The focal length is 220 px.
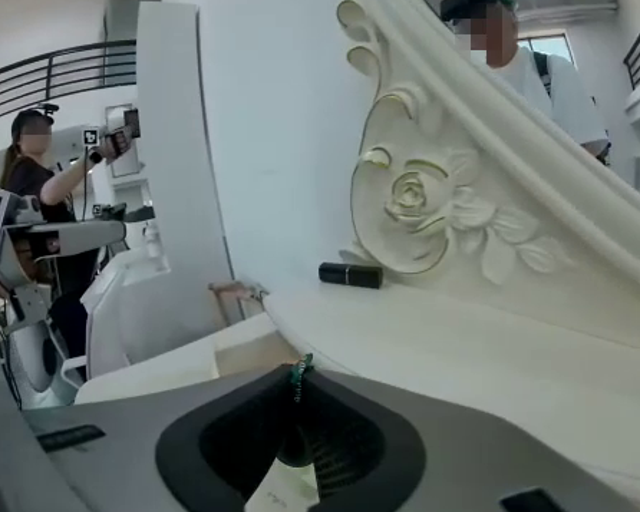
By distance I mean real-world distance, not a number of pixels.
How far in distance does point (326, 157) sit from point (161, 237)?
0.71 metres

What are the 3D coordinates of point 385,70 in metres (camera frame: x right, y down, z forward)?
(0.066, -0.177, 0.169)

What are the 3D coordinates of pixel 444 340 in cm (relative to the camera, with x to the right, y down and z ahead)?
(9.4, 6.3, 14.7)

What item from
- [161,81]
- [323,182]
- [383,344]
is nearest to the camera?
[383,344]

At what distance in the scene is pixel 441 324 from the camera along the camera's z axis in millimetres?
166

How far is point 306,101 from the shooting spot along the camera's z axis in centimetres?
31.4

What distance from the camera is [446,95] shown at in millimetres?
135

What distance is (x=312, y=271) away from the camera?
43.8 centimetres

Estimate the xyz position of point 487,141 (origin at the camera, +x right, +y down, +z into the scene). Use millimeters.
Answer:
(123, -82, 127)

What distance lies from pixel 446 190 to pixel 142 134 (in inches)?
36.74

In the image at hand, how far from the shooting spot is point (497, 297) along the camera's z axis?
160mm

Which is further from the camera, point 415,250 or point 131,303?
point 131,303

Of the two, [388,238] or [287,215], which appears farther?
[287,215]

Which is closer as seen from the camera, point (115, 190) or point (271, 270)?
point (271, 270)

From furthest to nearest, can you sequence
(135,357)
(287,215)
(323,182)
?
(135,357), (287,215), (323,182)

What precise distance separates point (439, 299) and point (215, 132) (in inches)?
31.55

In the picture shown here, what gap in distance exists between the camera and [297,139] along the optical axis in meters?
0.36

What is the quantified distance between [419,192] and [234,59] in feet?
2.03

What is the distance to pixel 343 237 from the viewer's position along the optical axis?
0.34m

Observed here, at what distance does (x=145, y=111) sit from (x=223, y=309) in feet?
2.71

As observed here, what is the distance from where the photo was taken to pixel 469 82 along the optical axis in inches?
4.62

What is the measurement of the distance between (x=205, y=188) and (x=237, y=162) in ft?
0.91

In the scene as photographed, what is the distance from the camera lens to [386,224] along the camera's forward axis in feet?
0.73
